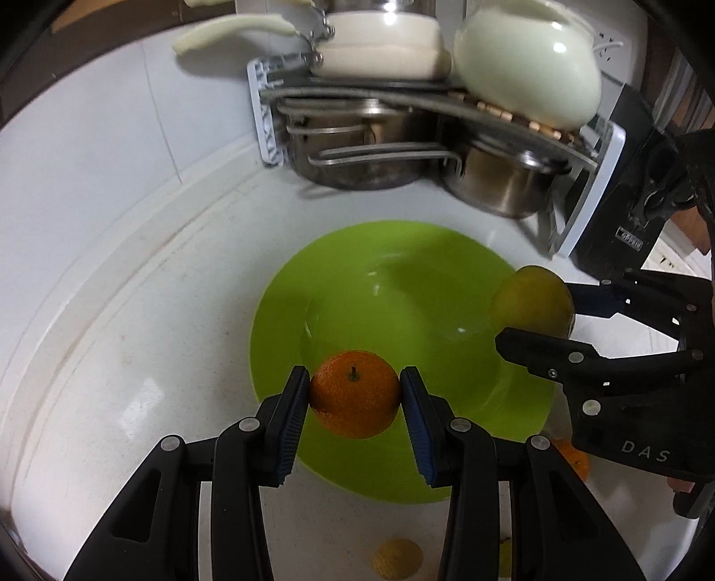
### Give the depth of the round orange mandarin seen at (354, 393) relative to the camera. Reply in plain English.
That's 9.9 centimetres.

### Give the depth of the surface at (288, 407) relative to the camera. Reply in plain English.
That's 8.4 centimetres.

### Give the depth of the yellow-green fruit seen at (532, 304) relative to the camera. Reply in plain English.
That's 11.6 centimetres.

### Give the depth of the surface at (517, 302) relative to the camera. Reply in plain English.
That's 12.1 centimetres.

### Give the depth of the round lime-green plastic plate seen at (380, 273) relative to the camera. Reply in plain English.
That's 22.6 centimetres.

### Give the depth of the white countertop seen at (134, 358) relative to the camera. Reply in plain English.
That's 18.1 centimetres.

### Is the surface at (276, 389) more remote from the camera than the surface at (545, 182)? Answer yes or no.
no

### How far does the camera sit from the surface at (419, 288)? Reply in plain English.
The depth is 21.7 centimetres.

